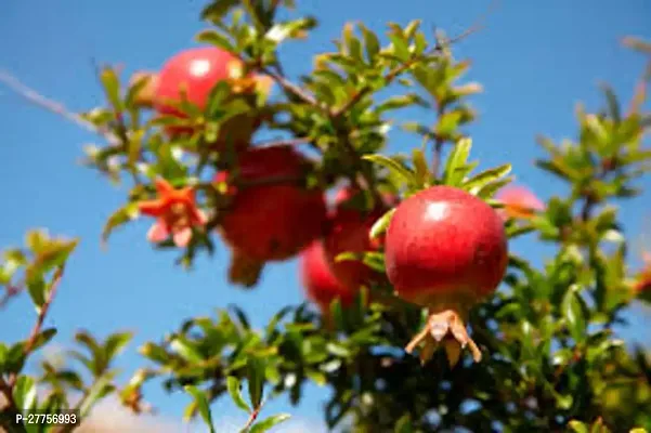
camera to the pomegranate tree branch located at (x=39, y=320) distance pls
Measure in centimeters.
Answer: 96.4 cm
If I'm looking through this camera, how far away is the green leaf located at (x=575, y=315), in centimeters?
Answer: 104.7 cm
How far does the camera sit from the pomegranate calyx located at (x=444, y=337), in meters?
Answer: 0.904 m
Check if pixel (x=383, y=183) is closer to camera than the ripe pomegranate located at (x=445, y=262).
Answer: no
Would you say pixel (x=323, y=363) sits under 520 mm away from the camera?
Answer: no
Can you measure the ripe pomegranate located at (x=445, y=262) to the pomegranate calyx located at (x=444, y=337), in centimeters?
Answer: 5.5 cm
